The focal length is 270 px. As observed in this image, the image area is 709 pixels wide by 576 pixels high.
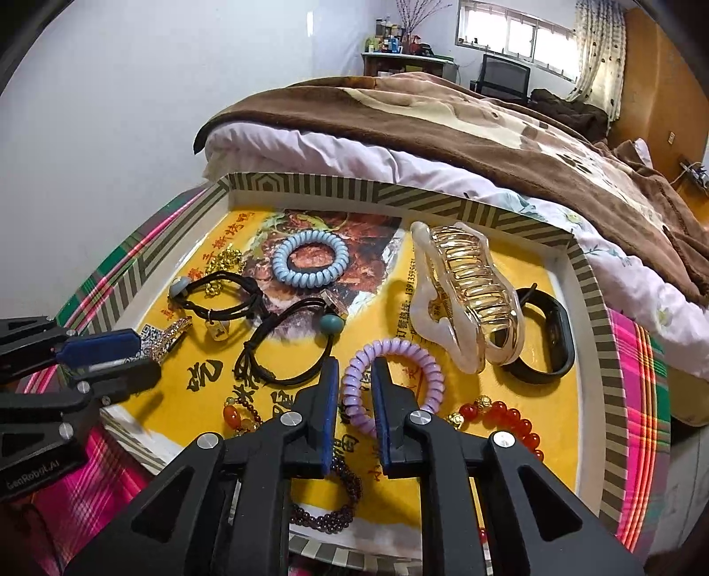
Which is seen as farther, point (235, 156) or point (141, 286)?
point (235, 156)

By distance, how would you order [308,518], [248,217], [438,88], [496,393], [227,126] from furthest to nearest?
[438,88] → [227,126] → [248,217] → [496,393] → [308,518]

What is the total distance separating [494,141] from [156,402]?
788mm

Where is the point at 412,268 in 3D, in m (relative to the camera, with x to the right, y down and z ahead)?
(0.042, -0.020, 0.187)

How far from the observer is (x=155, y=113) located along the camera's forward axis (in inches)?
29.71

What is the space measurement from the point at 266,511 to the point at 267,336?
4.58 inches

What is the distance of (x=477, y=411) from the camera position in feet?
0.384

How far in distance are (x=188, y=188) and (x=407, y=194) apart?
1.366 m

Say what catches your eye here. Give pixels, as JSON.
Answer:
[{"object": "purple coil tie", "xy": [394, 377]}]

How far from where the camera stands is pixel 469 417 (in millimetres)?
116

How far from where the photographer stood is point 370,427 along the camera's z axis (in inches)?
4.60

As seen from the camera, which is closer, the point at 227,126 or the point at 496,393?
the point at 496,393

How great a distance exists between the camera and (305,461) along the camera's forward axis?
6.5 centimetres

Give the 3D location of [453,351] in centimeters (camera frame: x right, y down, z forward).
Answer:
(5.2, 2.8, 13.1)

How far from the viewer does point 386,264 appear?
0.189m

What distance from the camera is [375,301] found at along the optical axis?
0.168 metres

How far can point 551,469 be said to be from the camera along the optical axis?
9.7cm

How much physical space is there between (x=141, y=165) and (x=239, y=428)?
1.323 metres
